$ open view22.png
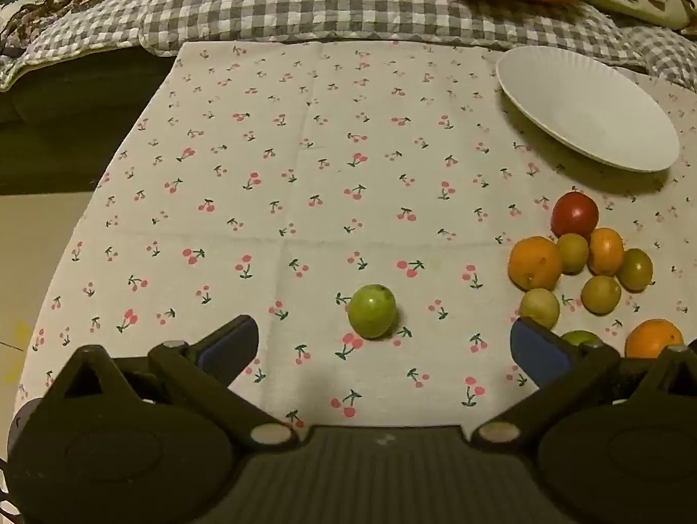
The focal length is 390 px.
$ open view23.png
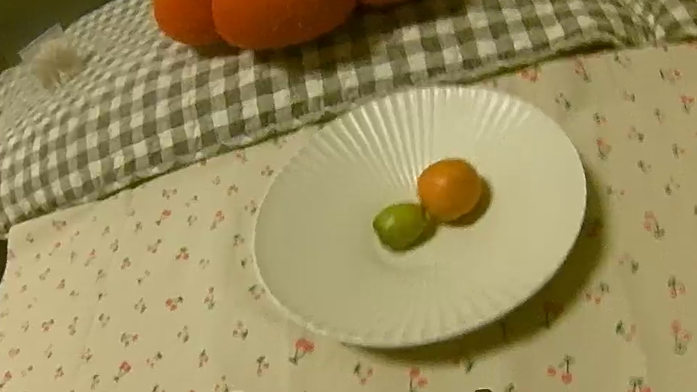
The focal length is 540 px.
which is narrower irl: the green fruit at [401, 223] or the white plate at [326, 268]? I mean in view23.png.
green fruit
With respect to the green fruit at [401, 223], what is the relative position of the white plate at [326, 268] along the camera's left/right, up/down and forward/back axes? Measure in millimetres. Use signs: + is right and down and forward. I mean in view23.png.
(-48, 28, 5)
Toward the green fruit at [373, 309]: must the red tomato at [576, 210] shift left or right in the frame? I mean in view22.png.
left
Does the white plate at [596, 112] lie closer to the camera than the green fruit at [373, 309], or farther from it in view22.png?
farther
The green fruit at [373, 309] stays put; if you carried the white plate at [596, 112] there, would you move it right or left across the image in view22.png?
left
